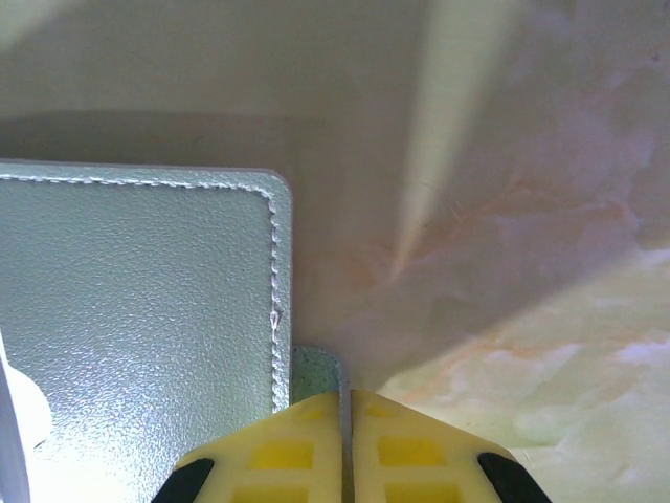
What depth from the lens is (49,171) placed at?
0.264ft

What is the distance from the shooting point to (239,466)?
62 millimetres

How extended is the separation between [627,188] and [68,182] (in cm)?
11.4

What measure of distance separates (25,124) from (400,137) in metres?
0.077

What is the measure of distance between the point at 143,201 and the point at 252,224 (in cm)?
2.2

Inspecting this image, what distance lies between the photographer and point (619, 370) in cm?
9.6

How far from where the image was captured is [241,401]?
94 millimetres

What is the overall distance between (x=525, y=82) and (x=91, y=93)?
86 millimetres

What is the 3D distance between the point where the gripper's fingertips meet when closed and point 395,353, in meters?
0.017

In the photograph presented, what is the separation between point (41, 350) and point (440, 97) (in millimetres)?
102

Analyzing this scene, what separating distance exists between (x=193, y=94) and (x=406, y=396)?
8.2cm

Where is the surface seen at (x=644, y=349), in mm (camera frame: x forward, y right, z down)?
(94, 71, 23)

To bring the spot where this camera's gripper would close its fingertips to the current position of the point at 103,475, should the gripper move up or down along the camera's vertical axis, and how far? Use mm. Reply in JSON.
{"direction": "down", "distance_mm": 18}

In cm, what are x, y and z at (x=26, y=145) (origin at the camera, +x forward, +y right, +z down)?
(8.4, -6.5, -2.2)

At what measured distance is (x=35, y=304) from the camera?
0.087 meters

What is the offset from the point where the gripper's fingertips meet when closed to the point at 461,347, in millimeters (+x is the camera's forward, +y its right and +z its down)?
(2, 27, -14)

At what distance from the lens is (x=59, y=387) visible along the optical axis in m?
0.093

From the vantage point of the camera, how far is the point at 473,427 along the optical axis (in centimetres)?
10.1

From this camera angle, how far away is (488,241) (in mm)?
88

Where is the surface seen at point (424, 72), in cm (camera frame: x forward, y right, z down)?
(7.8, 1.7, -3.5)

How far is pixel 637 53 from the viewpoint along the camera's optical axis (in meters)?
0.076

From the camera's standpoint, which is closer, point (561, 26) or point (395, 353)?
point (561, 26)

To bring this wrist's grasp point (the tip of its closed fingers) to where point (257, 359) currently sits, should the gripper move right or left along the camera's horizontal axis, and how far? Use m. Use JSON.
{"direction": "left", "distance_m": 0.020}
